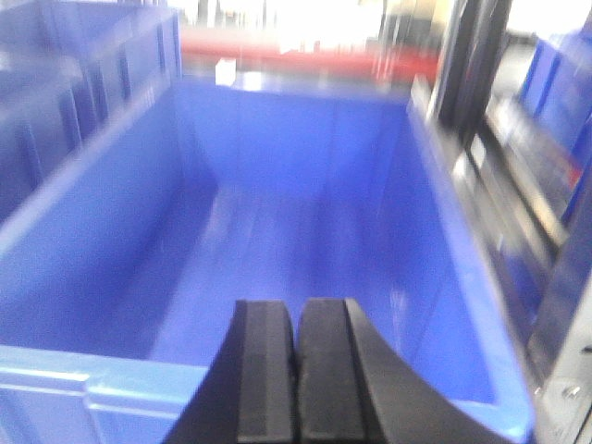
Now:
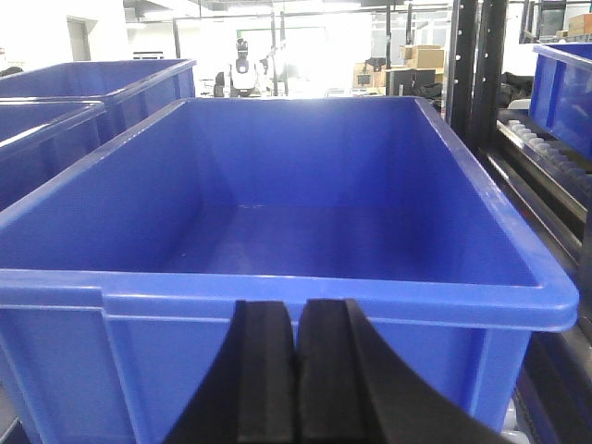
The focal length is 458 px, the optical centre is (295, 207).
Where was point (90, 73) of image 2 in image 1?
[67, 15]
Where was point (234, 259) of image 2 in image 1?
[213, 256]
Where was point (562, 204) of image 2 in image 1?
[536, 211]
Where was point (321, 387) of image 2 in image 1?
on the gripper
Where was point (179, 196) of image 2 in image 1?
[160, 185]
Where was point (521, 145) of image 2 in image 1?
[507, 133]
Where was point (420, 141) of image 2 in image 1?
[407, 153]
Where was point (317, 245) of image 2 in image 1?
[296, 245]
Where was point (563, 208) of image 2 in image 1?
[536, 215]
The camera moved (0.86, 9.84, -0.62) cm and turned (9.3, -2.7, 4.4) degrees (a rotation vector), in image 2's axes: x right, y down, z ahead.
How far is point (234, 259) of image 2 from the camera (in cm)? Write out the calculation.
Match in image 1: (213, 256)
Lens distortion: small
Without the rotation = (213, 256) rotated by (-9.3, 2.7, -4.4) degrees = (240, 338)
Shift in y = 338 − 259 = 79 px
Pixels from centre = 338 − 207 = 131 px
Depth = (focal length × move down − pixels from centre × move ahead) ÷ shift = (458 × 9.84 − 131 × (-0.62)) ÷ 79 = (4506.72 − (-81.22)) ÷ 79 = 4587.94 ÷ 79 = 58.1 cm
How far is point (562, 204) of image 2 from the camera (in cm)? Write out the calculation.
Match in image 1: (536, 211)
Lens distortion: small
Without the rotation = (536, 211) rotated by (-9.3, 2.7, -4.4) degrees = (570, 267)
Shift in y = 267 − 204 = 63 px
Pixels from centre = 267 − 207 = 60 px
Depth = (focal length × move down − pixels from centre × move ahead) ÷ shift = (458 × 9.84 − 60 × (-0.62)) ÷ 63 = (4506.72 − (-37.2)) ÷ 63 = 4543.92 ÷ 63 = 72.1 cm
